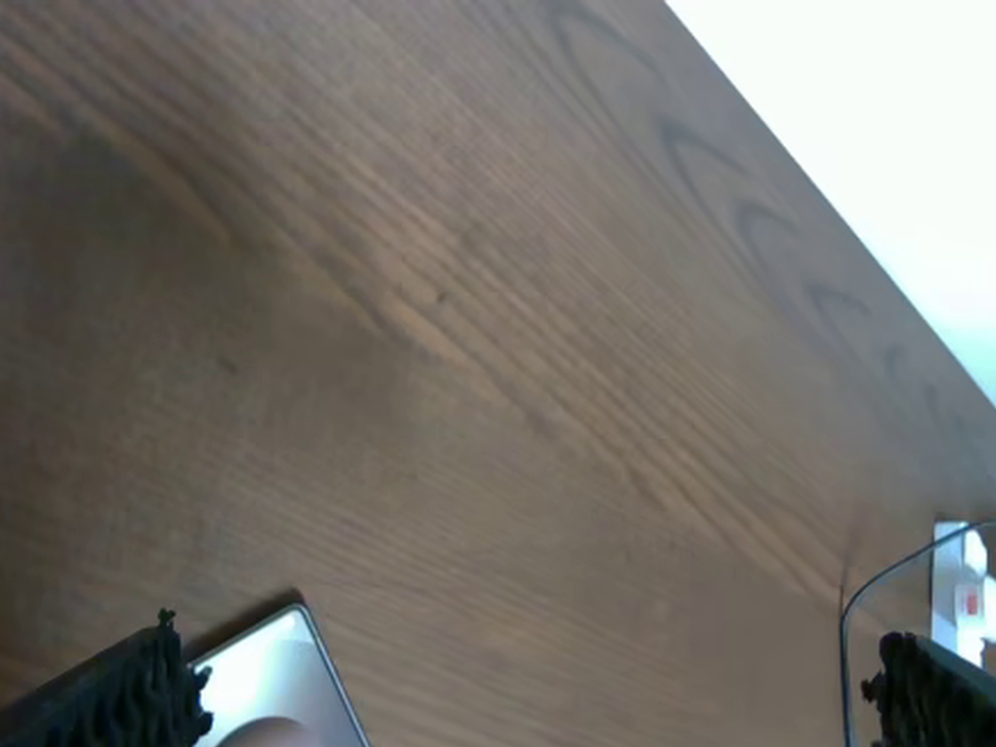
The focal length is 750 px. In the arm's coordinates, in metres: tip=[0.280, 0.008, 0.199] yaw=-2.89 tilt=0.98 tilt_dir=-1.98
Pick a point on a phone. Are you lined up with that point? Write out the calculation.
Phone: at (277, 700)
Where the gripper would land if lowered vertically: (121, 629)
Gap right in the image ≈ 0.052 m
Gap up in the image ≈ -0.025 m
Image right, in the arm's axes = (cos(yaw), sin(yaw)) = (cos(-2.89), sin(-2.89)) = (-0.969, -0.249)
Image up, in the arm's axes = (-sin(yaw), cos(yaw)) = (0.249, -0.969)
Move = gap right × image right + gap up × image up = 0.052 × (-0.969, -0.249) + (-0.025) × (0.249, -0.969) = (-0.057, 0.011) m
Goal = tip + move = (0.280, 0.008) + (-0.057, 0.011) = (0.223, 0.019) m
Length of the move = √((-0.057)² + 0.011²) = 0.058 m
Lined up (within 0.02 m)? 0.058 ≥ 0.02, so no
